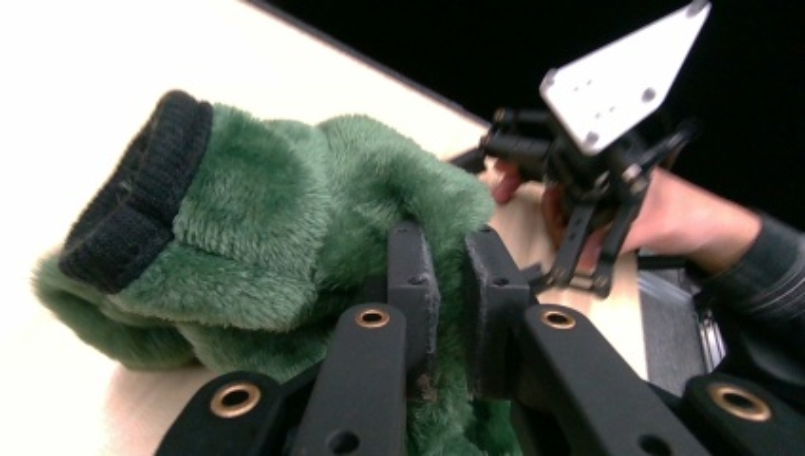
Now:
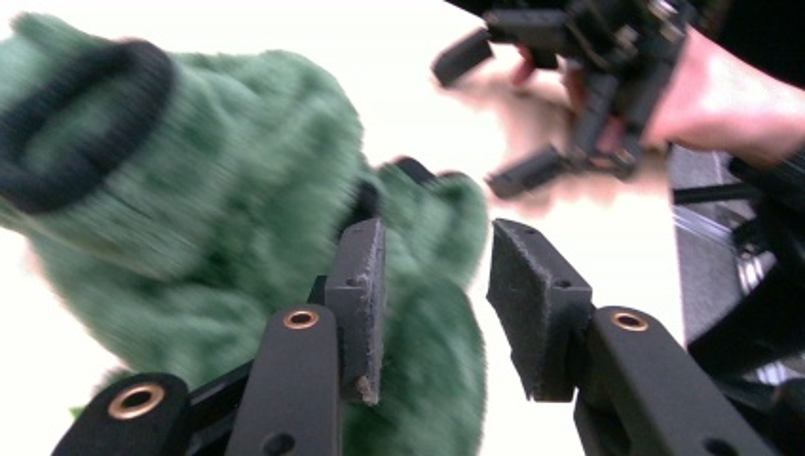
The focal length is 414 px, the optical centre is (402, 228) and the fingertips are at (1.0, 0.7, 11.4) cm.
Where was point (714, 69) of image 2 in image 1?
[671, 195]
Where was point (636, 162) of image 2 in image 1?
[611, 282]
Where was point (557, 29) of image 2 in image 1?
[541, 157]
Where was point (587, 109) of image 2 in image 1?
[569, 235]
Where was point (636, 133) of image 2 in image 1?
[610, 260]
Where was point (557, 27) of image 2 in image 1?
[542, 155]
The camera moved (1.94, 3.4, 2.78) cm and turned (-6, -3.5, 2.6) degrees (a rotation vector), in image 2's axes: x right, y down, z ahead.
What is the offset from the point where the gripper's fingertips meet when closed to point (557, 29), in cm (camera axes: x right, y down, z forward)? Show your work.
Same point in image 1: (541, 157)
Lens distortion: small
Corrected for the turn = (541, 157) rotated by (6, 3.5, -2.6) degrees = (569, 102)
Disparity in y = 102 - 29 = 73 px
Pixels from centre = 102 - 228 = -126 px
Depth = (focal length × move down - pixels from centre × move ahead) / disparity = (414 × 3.4 - (-126) × 2.78) / 73 = (1407.6 - (-350.28)) / 73 = 1757.88 / 73 = 24.1 cm
Right of the camera = (x - centre x) × depth / focal length = (557 - 402) × 24.1 / 414 = 9.0 cm
Down from the camera = (y - centre y) × depth / focal length = (29 - 228) × 24.1 / 414 = -11.6 cm
Offset = (right, down, depth) - fingertips = (9.0, -11.6, 24.1) - (1.0, 0.7, 11.4) = (8.0, -12.3, 12.7) cm
Between the fingers? no
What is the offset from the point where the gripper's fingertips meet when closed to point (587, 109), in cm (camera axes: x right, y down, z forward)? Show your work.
Same point in image 1: (569, 235)
Lens distortion: small
Corrected for the turn = (569, 235) rotated by (6, 3.5, -2.6) degrees = (599, 183)
Disparity in y = 183 - 109 = 74 px
Pixels from centre = 183 - 228 = -45 px
Depth = (focal length × move down - pixels from centre × move ahead) / disparity = (414 × 3.4 - (-45) × 2.78) / 74 = (1407.6 - (-125.1)) / 74 = 1532.7 / 74 = 20.7 cm
Right of the camera = (x - centre x) × depth / focal length = (587 - 402) × 20.7 / 414 = 9.2 cm
Down from the camera = (y - centre y) × depth / focal length = (109 - 228) × 20.7 / 414 = -5.9 cm
Offset = (right, down, depth) - fingertips = (9.2, -5.9, 20.7) - (1.0, 0.7, 11.4) = (8.2, -6.6, 9.3) cm
Between the fingers? no
